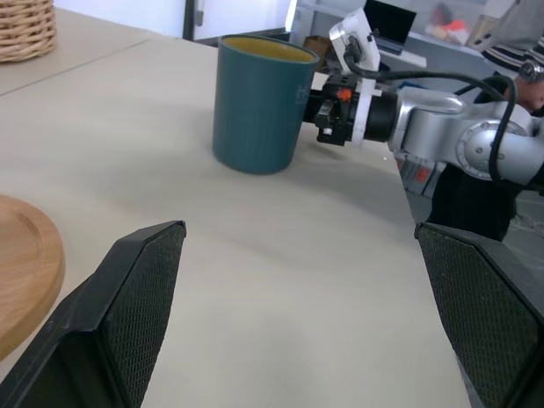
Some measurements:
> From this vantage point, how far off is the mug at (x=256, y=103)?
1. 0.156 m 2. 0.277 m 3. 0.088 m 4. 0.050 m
2.
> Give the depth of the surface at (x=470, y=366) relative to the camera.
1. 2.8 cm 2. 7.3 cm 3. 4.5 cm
2.
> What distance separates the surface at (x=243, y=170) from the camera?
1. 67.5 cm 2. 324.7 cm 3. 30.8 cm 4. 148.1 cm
3.
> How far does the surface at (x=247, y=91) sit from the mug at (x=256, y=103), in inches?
0.5 in
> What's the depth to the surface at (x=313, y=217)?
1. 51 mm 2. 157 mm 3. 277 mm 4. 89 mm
3.
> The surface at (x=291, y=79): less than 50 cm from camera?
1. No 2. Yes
2.
